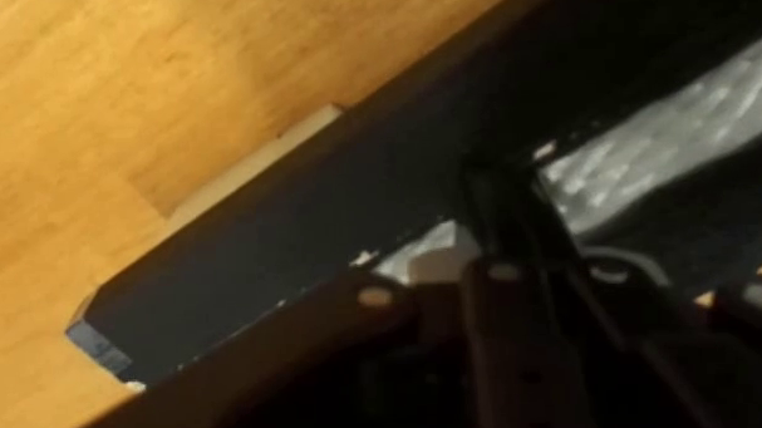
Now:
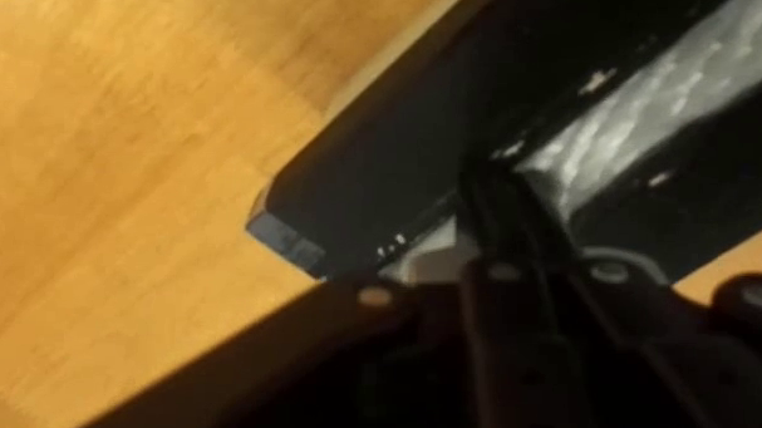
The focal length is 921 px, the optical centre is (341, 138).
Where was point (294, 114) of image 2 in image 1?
[143, 219]
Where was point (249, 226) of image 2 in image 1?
[68, 330]
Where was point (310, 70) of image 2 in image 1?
[160, 183]
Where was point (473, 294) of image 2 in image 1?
on the gripper
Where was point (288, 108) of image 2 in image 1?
[138, 212]
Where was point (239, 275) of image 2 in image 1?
[81, 350]
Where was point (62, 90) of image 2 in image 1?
out of view
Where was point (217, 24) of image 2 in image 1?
[81, 133]
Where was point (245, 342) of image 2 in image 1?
on the gripper
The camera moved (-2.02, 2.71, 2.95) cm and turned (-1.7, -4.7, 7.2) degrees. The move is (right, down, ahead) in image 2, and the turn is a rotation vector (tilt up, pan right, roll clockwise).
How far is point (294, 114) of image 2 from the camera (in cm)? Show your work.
Same point in image 1: (143, 219)
Lens distortion: small
Without the rotation = (143, 219) rotated by (1.7, 4.7, -7.2) degrees = (231, 210)
Shift in y = 210 - 114 = 96 px
Pixels from centre = 210 - 138 = 72 px
Depth = (focal length * move down - pixels from centre * move ahead) / shift = (921 * 2.71 - 72 * 2.95) / 96 = (2495.91 - 212.4) / 96 = 2283.51 / 96 = 23.8 cm
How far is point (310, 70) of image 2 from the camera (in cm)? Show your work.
Same point in image 1: (160, 183)
Lens distortion: small
Without the rotation = (160, 183) rotated by (1.7, 4.7, -7.2) degrees = (243, 173)
Shift in y = 173 - 70 = 103 px
Pixels from centre = 173 - 138 = 35 px
Depth = (focal length * move down - pixels from centre * move ahead) / shift = (921 * 2.71 - 35 * 2.95) / 103 = (2495.91 - 103.25) / 103 = 2392.66 / 103 = 23.2 cm
